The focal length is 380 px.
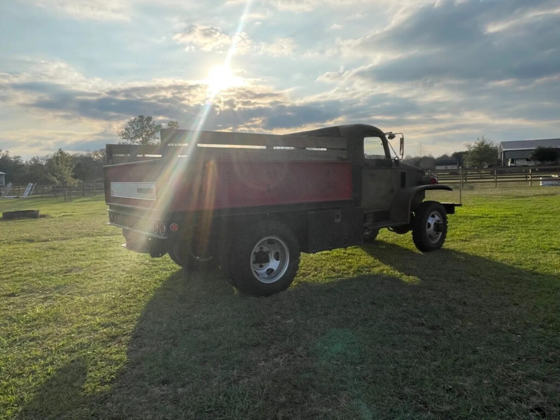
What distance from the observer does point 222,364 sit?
295cm

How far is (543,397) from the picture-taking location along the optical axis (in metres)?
2.45

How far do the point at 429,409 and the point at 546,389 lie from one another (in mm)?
873

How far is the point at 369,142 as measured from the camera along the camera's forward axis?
6242 mm

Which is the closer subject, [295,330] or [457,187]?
[295,330]

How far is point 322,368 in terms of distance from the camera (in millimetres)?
2871

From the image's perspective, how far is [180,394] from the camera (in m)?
2.58

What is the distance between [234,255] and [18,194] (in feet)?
142

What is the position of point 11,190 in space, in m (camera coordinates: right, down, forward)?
(-28.81, -2.14, 40.34)

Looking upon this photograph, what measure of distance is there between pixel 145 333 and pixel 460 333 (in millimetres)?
2927

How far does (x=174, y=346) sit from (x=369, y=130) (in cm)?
451

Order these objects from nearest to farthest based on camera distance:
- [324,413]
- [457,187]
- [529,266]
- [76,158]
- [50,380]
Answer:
[324,413], [50,380], [529,266], [457,187], [76,158]

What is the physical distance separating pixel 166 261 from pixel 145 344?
11.2 ft

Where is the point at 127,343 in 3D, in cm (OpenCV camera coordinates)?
(-138, 120, 339)

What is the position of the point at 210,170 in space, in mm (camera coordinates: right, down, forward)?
(-754, -423, 4070)

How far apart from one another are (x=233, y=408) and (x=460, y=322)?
241 cm

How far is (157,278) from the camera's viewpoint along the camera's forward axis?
5.52 meters

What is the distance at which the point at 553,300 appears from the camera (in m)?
4.15

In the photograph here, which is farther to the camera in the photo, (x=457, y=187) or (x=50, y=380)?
(x=457, y=187)

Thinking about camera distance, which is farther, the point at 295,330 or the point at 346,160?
the point at 346,160

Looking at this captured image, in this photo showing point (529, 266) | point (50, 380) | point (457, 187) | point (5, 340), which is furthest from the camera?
point (457, 187)

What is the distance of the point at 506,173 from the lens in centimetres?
2759

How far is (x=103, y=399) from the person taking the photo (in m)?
2.54
